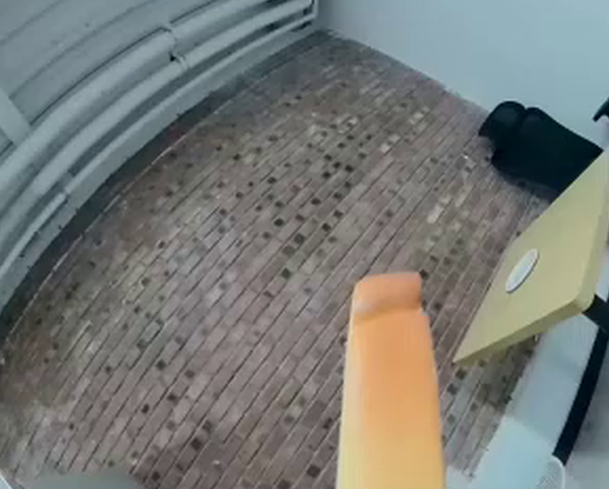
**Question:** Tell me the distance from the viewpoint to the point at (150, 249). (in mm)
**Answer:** 1484 millimeters

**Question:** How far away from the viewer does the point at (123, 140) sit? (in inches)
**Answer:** 65.7 inches

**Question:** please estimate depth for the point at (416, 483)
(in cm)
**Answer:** 6.5 centimeters

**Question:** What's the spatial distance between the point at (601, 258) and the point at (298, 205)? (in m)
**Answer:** 1.251 meters

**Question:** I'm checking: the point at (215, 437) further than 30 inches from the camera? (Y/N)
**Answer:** Y

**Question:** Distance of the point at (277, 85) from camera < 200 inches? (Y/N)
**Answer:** Y

